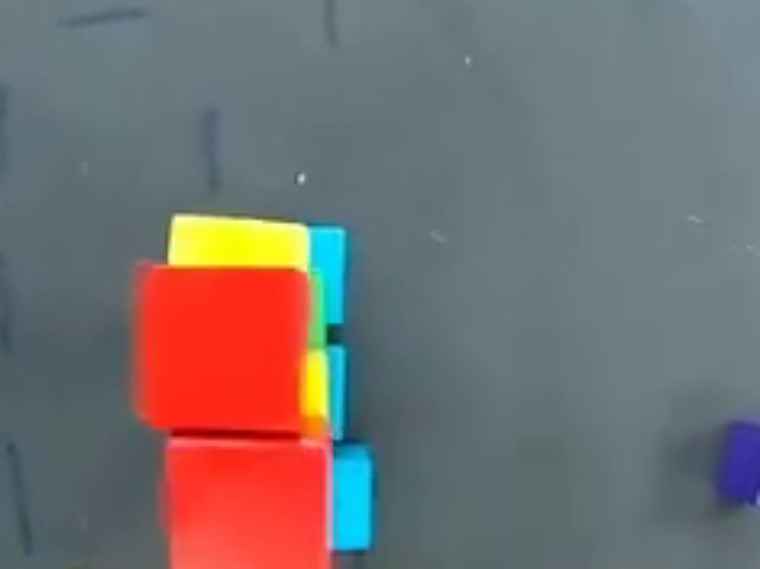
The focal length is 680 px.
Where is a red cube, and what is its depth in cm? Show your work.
Location: (247, 499)
Edges: (168, 509), (329, 514)
Apparent span = √((329 − 168)² + (514 − 509)²) = 161 px
Real span ≈ 3.0 cm
Distance = focal length × real span ÷ apparent span = 680 × 3.0 ÷ 161 = 12.7 cm
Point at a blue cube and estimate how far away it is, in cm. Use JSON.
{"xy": [354, 460], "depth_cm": 21.5}
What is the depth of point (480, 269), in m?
0.24
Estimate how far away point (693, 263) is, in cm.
24.2
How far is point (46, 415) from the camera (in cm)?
23.8
